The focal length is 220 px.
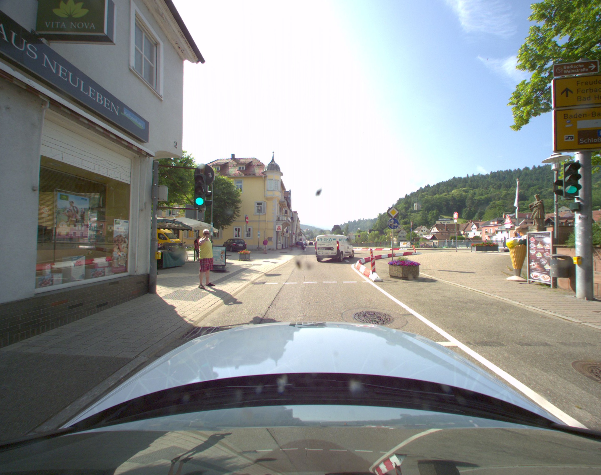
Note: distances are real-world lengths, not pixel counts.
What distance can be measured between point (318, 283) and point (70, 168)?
672 cm

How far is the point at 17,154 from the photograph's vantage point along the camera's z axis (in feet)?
10.5

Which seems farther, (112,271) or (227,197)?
(227,197)

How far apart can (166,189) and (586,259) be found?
36.3 ft

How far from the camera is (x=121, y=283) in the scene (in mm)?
4955

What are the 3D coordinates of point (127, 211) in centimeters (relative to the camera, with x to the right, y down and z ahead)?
(-431, -60, 548)

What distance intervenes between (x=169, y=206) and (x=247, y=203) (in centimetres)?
2678

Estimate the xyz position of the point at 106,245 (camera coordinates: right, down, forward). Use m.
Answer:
(-4.80, 0.24, 5.44)

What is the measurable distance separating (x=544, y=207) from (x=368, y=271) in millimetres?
11373

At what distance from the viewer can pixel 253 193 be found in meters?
32.1

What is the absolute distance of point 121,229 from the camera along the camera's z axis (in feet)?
17.2

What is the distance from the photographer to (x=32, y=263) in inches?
133

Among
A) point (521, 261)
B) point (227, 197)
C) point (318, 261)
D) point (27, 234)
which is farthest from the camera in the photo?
point (227, 197)

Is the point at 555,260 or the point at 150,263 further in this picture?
the point at 555,260

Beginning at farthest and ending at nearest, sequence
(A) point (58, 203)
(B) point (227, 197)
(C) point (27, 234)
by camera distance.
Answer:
(B) point (227, 197) → (A) point (58, 203) → (C) point (27, 234)

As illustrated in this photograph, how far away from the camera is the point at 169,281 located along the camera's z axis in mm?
7214

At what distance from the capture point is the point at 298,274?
391 inches

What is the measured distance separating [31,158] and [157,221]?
2.71m

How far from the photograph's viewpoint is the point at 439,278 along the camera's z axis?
8.70m

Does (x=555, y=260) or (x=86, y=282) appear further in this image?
(x=555, y=260)

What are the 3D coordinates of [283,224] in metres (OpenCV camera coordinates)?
(-3.35, -1.78, 35.06)

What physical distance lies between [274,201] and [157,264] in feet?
86.7

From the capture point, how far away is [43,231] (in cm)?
357
